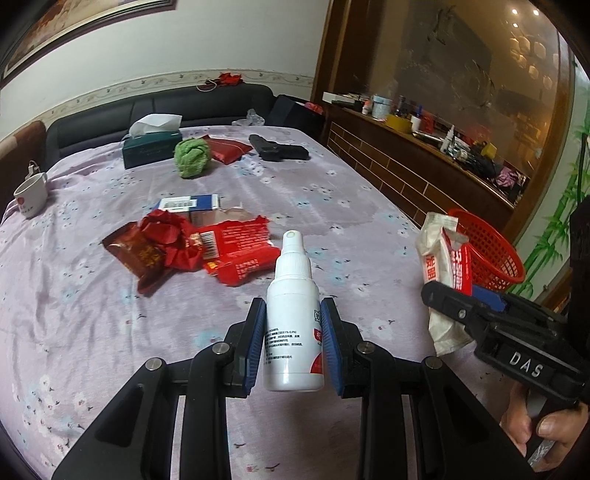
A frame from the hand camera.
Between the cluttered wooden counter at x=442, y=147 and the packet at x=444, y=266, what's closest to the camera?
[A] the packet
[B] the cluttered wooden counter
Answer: [A]
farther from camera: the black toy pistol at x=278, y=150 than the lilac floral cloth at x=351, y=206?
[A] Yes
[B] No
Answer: [A]
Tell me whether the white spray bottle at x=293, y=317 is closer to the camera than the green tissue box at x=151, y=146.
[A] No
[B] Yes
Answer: [B]
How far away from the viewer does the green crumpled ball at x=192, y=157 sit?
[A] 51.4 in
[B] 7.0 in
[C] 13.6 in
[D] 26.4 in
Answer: [C]
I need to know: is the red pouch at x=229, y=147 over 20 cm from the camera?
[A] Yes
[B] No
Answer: [A]
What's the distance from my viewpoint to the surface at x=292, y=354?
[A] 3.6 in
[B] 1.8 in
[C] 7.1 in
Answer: [A]
